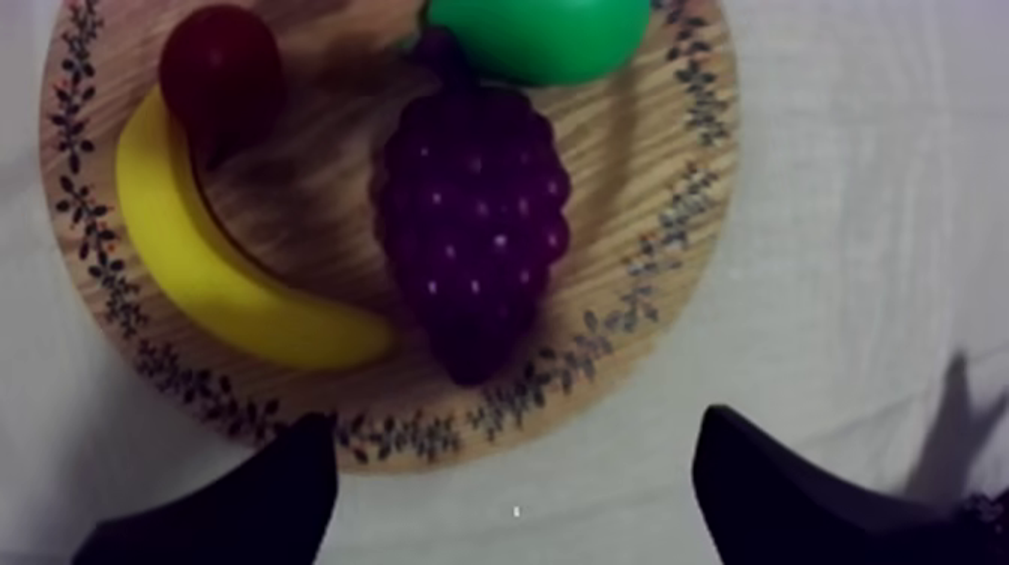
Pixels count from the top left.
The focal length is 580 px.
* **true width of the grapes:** 72 millimetres
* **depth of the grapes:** 203 millimetres
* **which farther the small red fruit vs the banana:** the banana
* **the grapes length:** 105 millimetres
